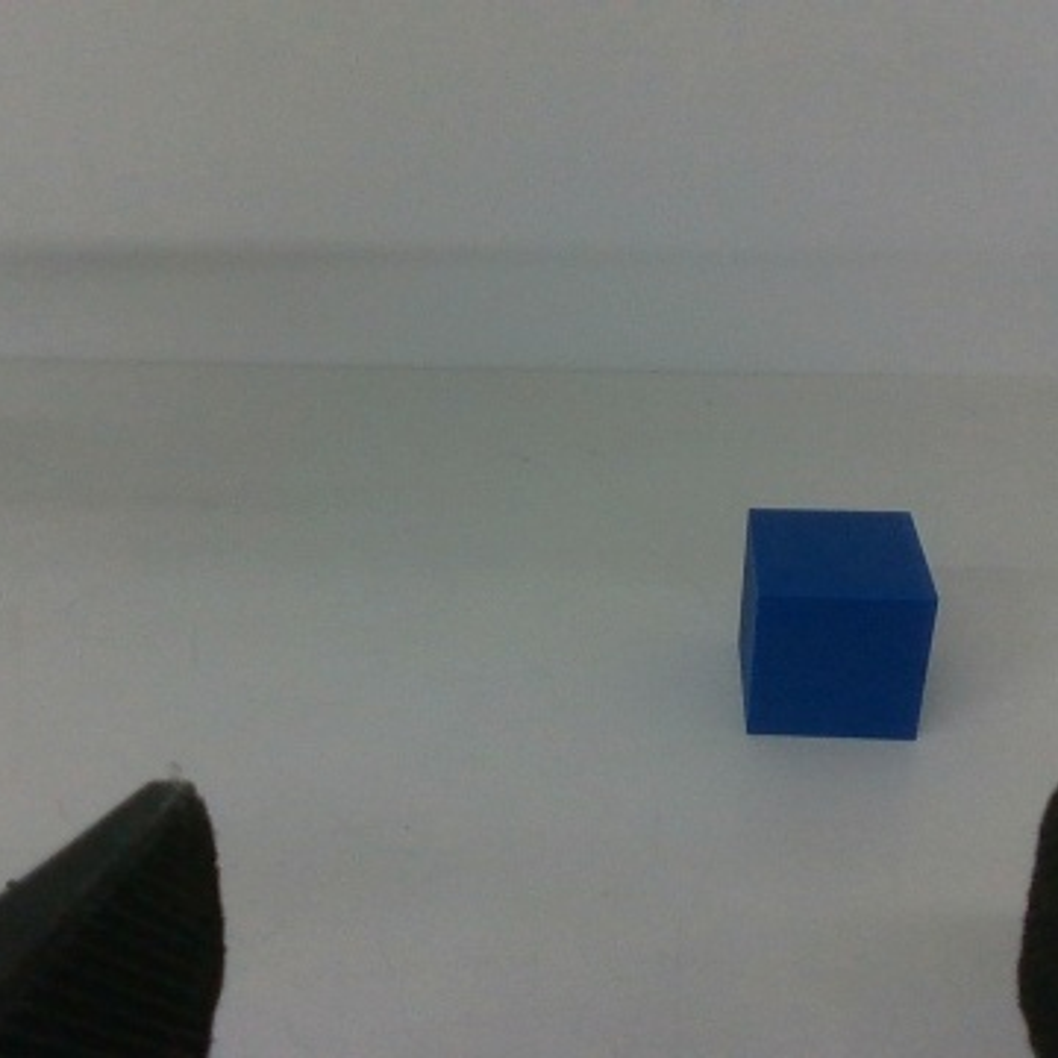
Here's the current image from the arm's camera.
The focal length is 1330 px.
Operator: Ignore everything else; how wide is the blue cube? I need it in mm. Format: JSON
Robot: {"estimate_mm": 52}
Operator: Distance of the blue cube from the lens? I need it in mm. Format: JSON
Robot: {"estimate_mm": 367}
